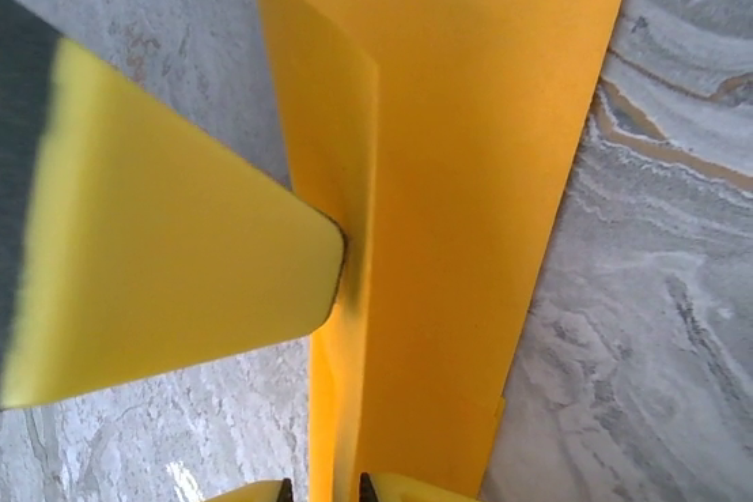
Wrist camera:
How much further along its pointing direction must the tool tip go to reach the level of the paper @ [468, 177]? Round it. 4 cm
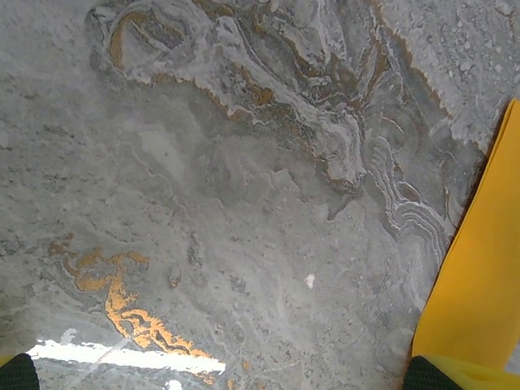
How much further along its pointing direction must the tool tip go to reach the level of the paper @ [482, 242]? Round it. 10 cm
